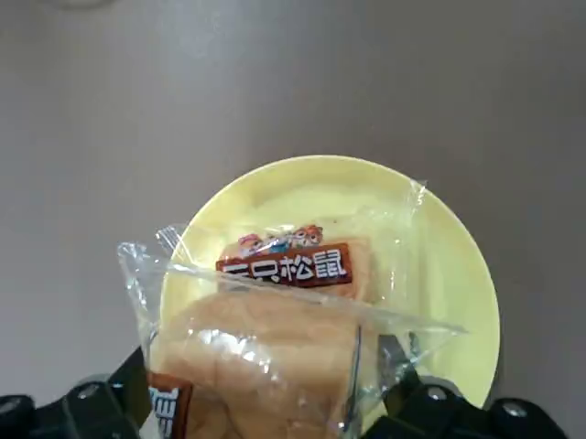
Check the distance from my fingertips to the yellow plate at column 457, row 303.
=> 10.5 cm
